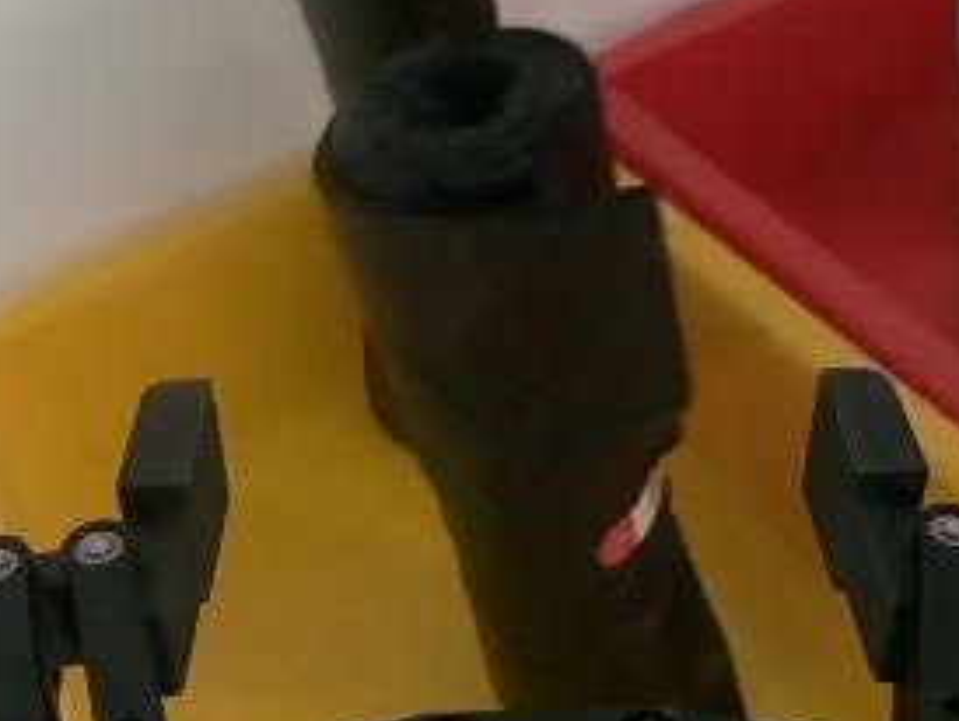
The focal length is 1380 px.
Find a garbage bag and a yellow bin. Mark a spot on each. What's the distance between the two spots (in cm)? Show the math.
Garbage bag: pixel (533, 330), depth ≈ 20.7 cm
Yellow bin: pixel (278, 523), depth ≈ 37.7 cm
Difference across the image ≈ 8.5 cm
Depth difference = 37.7 - 20.7 = 17.0 cm
Straight-line distance = √(difference across the image² + depth difference²) = √(8.5² + 17.0²) = 19.0 cm
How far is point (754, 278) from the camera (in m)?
0.313
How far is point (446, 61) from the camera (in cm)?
21.9
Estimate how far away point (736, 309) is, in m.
0.309
